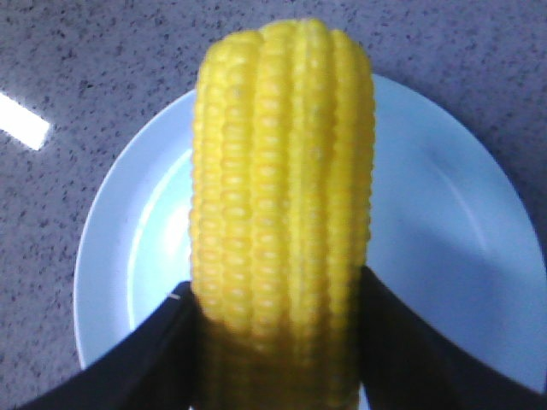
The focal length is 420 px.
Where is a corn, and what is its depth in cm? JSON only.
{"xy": [284, 123], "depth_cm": 8.9}
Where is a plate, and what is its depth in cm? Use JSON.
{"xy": [455, 248], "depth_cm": 16.7}
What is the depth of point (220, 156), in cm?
9.3
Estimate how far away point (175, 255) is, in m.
0.19
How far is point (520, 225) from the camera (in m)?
0.15
